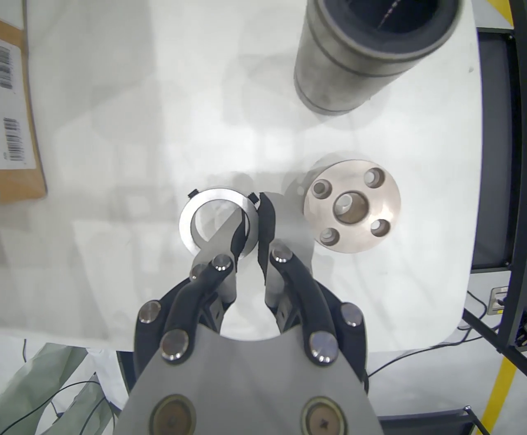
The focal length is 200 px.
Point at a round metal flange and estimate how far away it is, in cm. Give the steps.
Pixel: (352, 204)
Endpoints: (334, 164), (372, 247)
Size in pixels = √((372 − 334)² + (247 − 164)²) = 91 px
Actual size ≈ 5.6 cm
Depth = focal length × actual size / size in pixels = 200 × 5.6 / 91 = 12.3 cm
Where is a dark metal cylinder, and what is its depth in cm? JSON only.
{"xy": [355, 47], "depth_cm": 5.9}
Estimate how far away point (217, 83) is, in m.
0.130
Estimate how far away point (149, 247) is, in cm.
16.4
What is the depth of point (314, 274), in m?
0.151
